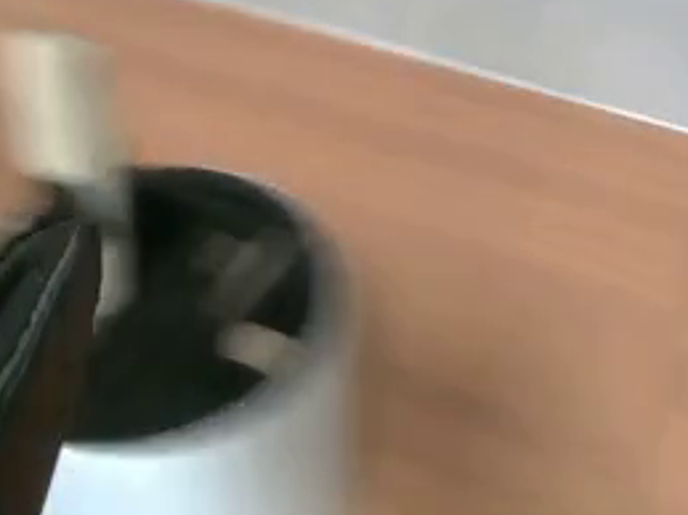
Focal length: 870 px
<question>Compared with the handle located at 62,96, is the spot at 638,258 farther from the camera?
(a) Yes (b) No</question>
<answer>(a) Yes</answer>
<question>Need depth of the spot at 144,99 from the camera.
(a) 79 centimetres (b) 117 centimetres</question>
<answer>(a) 79 centimetres</answer>
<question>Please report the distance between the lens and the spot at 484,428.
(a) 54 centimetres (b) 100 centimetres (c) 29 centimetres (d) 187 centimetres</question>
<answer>(a) 54 centimetres</answer>
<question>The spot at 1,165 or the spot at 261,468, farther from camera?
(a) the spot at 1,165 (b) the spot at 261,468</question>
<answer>(a) the spot at 1,165</answer>
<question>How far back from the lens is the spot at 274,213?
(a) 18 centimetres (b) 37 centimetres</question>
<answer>(b) 37 centimetres</answer>
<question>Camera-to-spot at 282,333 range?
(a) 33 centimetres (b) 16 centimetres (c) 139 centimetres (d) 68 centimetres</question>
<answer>(a) 33 centimetres</answer>
